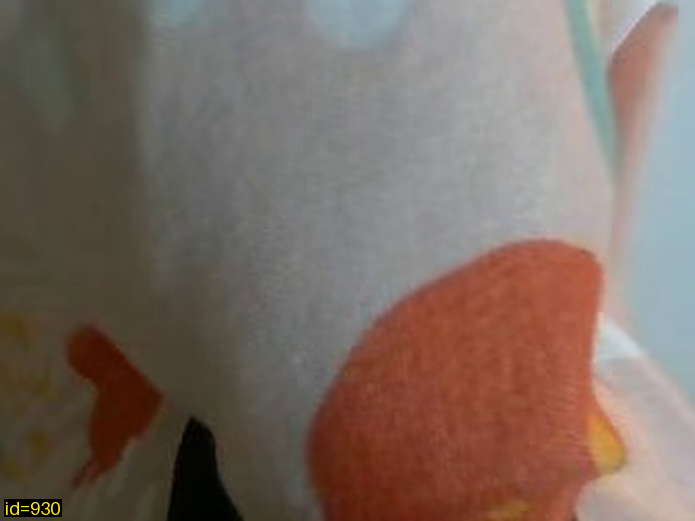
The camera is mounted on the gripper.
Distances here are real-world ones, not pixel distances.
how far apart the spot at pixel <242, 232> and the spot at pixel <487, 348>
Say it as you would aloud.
two centimetres
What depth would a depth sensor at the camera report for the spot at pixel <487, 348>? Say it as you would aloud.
six centimetres
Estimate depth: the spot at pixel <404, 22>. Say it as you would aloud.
six centimetres
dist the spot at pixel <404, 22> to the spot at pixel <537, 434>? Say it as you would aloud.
three centimetres
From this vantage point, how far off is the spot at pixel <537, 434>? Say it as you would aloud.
six centimetres
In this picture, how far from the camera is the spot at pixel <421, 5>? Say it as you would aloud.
six centimetres
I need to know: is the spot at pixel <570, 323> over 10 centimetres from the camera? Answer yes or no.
no
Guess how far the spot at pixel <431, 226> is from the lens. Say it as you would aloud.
six centimetres
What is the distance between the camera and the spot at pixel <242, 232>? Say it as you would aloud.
six centimetres
